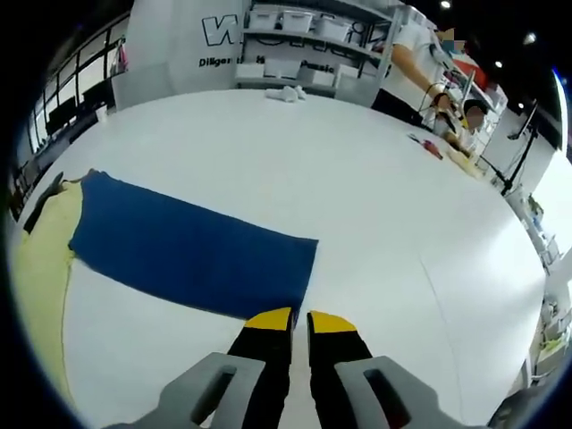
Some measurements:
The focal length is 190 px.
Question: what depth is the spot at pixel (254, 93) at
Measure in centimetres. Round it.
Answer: 64 centimetres.

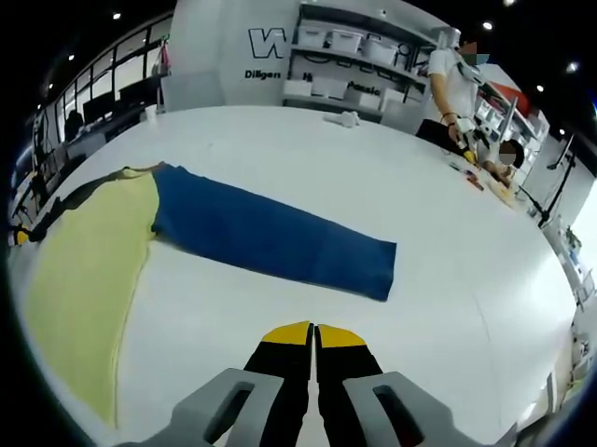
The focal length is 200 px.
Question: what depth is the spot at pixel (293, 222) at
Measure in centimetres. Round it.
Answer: 24 centimetres.

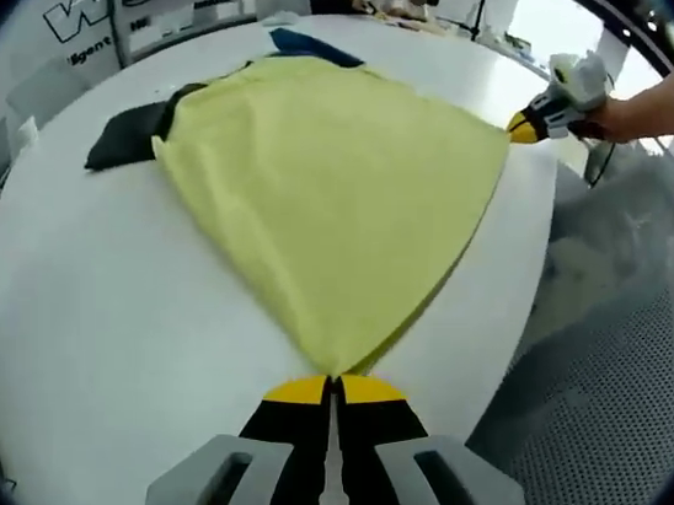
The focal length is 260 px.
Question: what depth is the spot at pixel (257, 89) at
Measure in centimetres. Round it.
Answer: 26 centimetres.

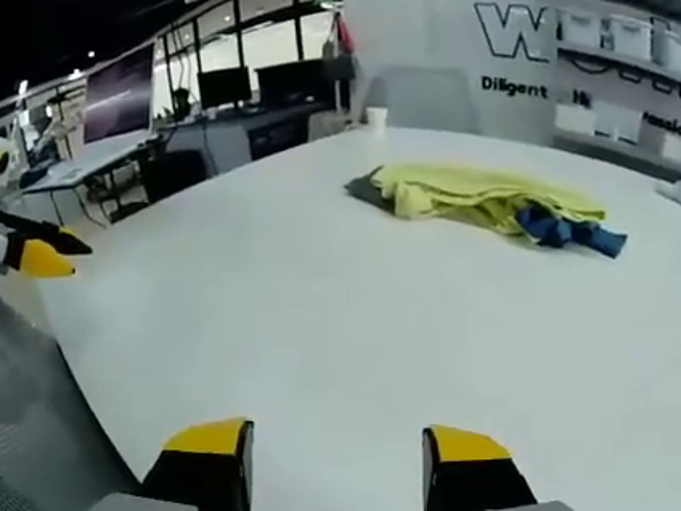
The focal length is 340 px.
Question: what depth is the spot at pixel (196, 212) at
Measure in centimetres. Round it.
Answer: 55 centimetres.

